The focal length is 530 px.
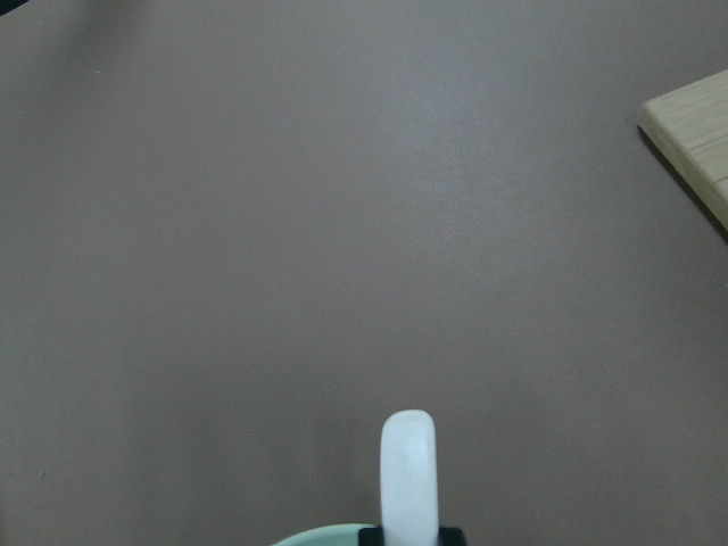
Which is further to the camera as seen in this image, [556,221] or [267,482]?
[556,221]

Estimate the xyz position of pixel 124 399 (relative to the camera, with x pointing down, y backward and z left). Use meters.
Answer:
(0.073, -0.297, 0.136)

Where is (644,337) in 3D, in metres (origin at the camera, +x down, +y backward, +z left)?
(0.032, -0.252, -0.134)

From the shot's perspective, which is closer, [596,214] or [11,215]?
[596,214]

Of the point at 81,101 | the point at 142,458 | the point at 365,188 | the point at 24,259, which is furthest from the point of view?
the point at 81,101

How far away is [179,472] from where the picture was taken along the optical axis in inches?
10.65

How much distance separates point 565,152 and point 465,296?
0.108m

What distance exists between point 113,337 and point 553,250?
0.854 ft

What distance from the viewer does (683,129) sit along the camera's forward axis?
0.279m

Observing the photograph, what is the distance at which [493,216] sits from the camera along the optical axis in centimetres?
30.0

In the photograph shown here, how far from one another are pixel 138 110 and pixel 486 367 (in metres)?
0.327

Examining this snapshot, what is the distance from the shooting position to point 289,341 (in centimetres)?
29.1

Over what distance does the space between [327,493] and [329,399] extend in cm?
4.4

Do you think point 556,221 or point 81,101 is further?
point 81,101

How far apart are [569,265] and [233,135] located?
0.792 ft

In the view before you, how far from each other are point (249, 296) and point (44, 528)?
6.27 inches

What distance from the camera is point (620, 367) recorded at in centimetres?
24.8

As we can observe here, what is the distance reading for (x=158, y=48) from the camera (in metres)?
0.439

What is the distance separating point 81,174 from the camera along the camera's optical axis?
0.389 meters

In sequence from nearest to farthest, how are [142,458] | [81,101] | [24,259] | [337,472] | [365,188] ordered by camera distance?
[337,472] → [142,458] → [365,188] → [24,259] → [81,101]

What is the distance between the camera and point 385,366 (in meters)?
0.273

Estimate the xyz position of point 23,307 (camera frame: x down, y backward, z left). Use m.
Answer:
(0.024, -0.343, 0.224)

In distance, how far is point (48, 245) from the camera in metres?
0.363
